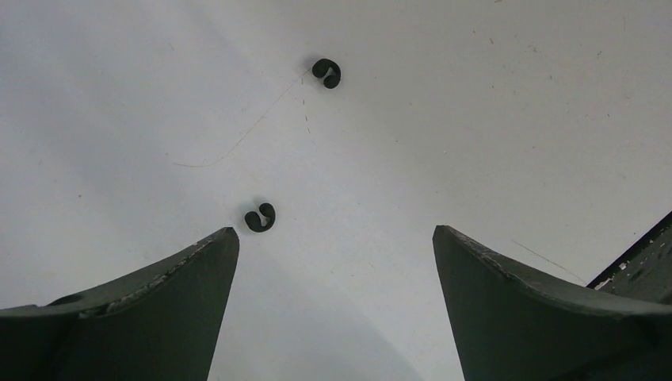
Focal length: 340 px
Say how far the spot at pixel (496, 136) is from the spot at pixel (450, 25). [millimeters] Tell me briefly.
~109 mm

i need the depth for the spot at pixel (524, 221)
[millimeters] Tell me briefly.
302 mm or so.

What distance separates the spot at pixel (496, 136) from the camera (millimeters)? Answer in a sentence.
The spot at pixel (496, 136) sits about 305 mm away.

